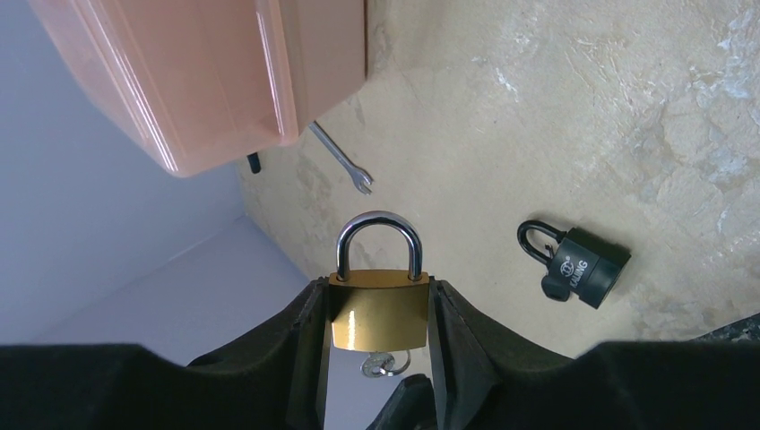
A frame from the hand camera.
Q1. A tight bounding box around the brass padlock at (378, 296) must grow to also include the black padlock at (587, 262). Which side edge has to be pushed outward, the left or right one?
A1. right

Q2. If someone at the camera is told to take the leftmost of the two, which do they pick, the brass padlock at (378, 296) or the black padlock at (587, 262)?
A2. the brass padlock

